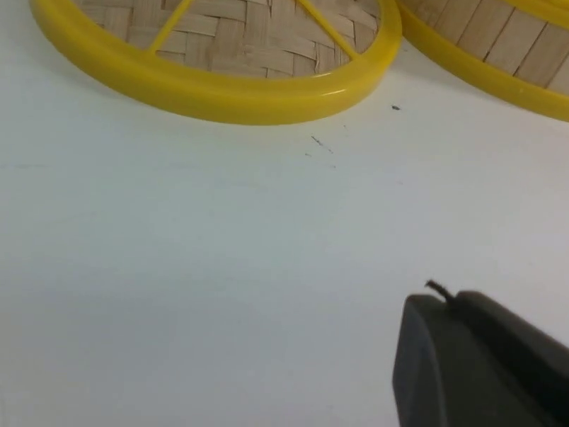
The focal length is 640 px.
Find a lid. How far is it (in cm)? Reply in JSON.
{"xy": [213, 9], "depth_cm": 33.5}
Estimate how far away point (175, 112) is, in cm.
31.3
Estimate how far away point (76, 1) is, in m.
0.331
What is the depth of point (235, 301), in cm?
24.2
